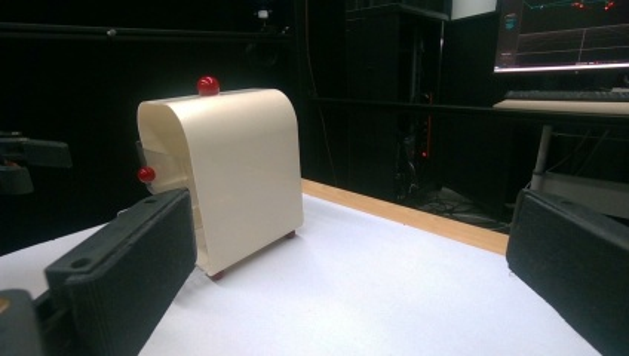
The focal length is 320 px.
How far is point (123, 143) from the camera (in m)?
1.15
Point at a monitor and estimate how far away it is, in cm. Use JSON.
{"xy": [562, 34], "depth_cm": 130.0}
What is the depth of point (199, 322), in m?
0.33
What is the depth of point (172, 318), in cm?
33.4
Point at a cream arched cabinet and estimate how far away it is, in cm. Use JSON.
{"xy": [236, 171], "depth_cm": 37.2}
